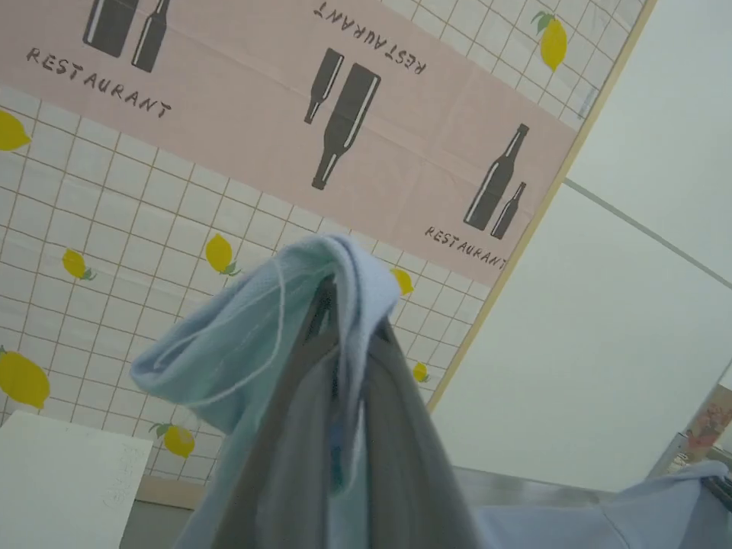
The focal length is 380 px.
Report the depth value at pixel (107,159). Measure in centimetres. Roughly 45.3 cm.
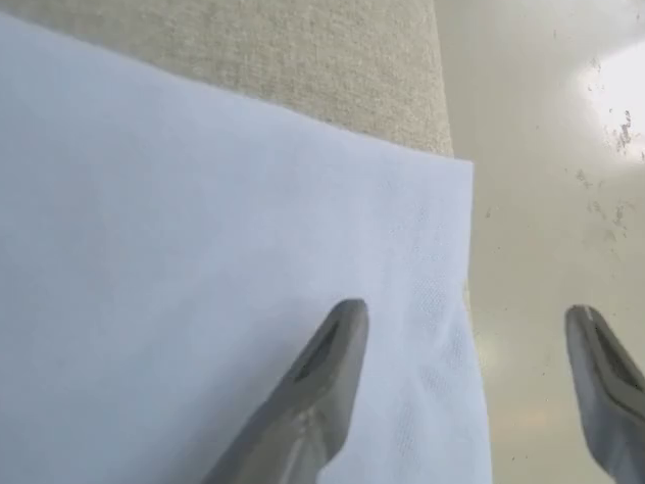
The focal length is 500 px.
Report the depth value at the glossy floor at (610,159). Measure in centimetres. Roughly 92.7 cm.
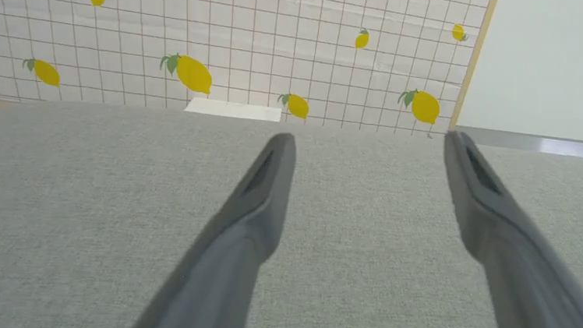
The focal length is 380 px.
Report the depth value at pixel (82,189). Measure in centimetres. Roughly 33.5 cm.
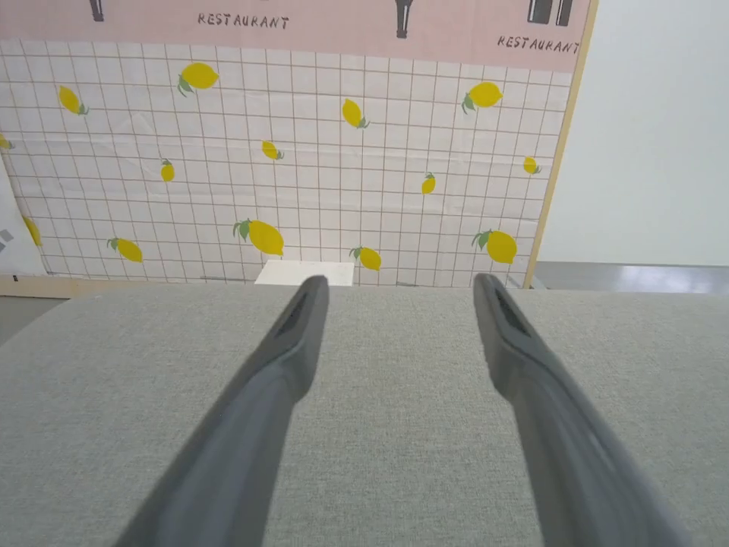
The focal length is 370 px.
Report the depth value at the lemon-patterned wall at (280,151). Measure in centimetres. Roughly 83.0 cm.
